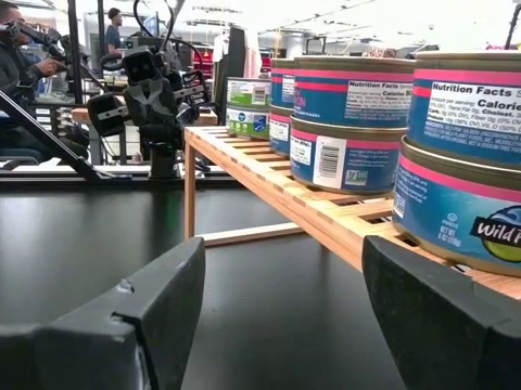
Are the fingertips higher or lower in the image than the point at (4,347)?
The fingertips are higher in the image.
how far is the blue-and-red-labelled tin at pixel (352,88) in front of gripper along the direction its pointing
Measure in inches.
Looking down the gripper's axis, the fingertips are behind the blue-and-red-labelled tin at pixel (352,88) by 4.9 inches.
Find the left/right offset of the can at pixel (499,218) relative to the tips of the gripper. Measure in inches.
Centering the tool tip on the can at pixel (499,218) calls for a sideways translation of 3.7 inches to the right.
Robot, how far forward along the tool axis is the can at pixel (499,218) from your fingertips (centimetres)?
The fingertips would come level with the can at pixel (499,218) after a forward move of 3.5 centimetres.
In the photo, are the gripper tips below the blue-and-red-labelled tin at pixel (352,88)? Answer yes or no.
Yes.
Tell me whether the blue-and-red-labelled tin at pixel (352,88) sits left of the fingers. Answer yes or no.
No.
